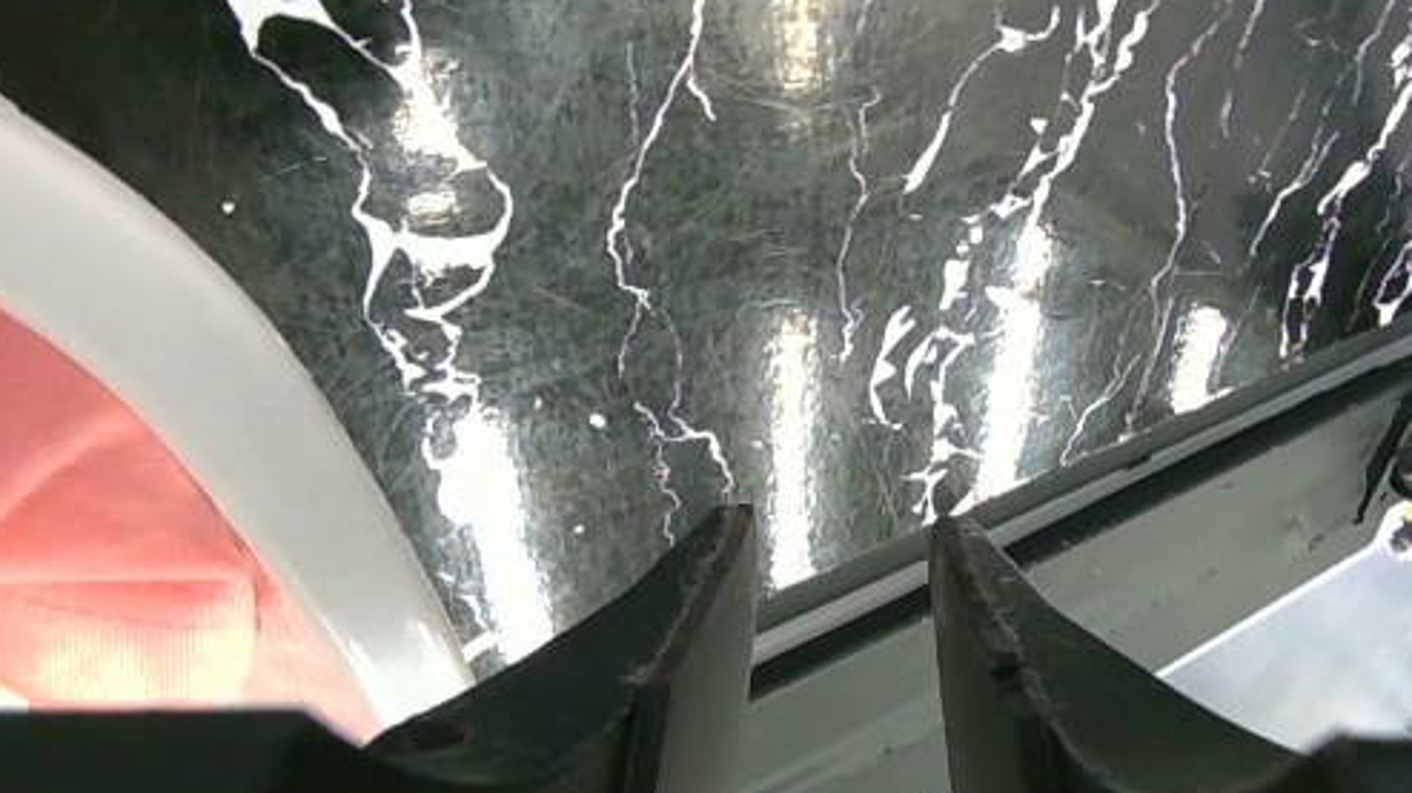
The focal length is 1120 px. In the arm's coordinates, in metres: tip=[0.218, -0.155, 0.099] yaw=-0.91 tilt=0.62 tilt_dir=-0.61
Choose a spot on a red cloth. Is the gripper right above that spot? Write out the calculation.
Red cloth: pixel (98, 585)
Where the gripper would land: (572, 232)
Error right in the picture ≈ -0.084 m
Error up in the picture ≈ 0.002 m
Picture right, in the arm's axes = (cos(yaw), sin(yaw)) = (cos(-0.91), sin(-0.91)) = (0.614, -0.790)
Picture up, in the arm's axes = (-sin(yaw), cos(yaw)) = (0.790, 0.614)
Move = error right * picture right + error up * picture up = -0.084 * (0.614, -0.790) + 0.002 * (0.790, 0.614) = (-0.050, 0.068) m
Goal = tip + move = (0.218, -0.155) + (-0.050, 0.068) = (0.168, -0.087) m
Distance to move = sqrt((-0.050)^2 + 0.068^2) = 0.084 m
Lined up (within 0.02 m)? 0.084 >= 0.02, so no
